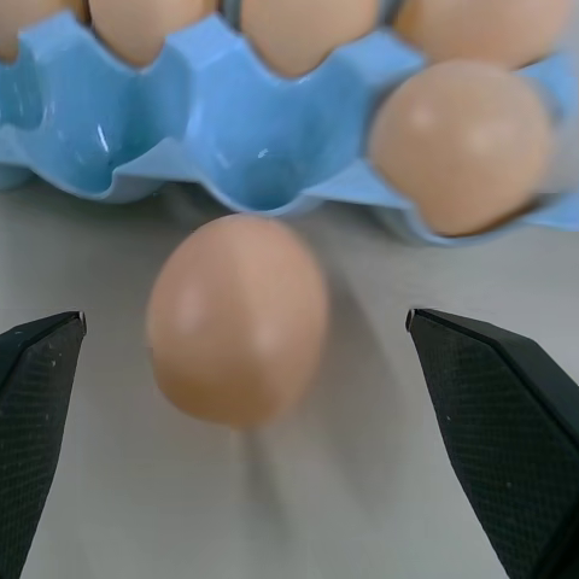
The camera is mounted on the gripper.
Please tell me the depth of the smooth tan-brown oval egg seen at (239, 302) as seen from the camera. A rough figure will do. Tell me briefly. 3 inches.
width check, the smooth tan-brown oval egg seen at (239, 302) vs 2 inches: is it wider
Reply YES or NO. NO.
